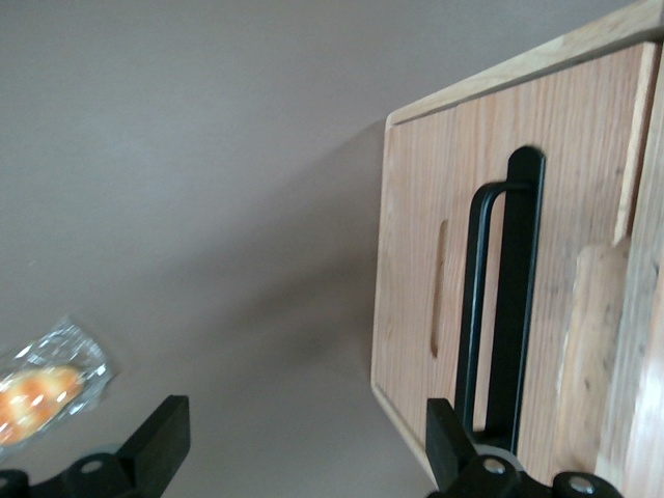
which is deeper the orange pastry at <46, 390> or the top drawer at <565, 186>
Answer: the orange pastry
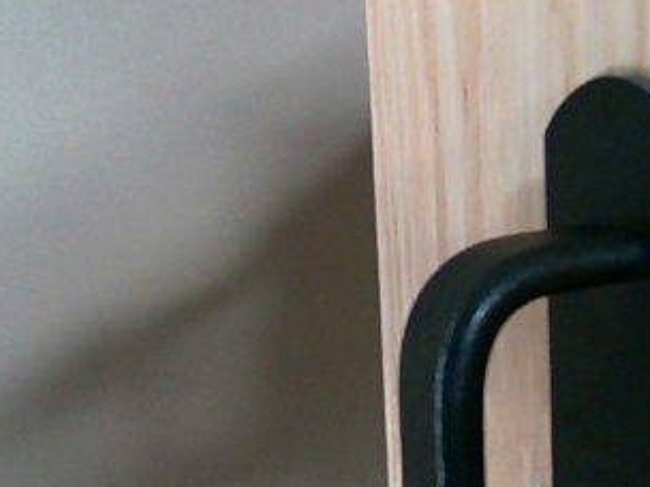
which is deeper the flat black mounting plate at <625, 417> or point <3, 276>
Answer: point <3, 276>
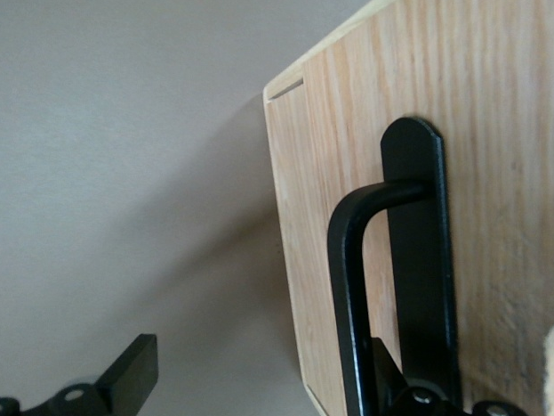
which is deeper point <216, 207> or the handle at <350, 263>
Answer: point <216, 207>
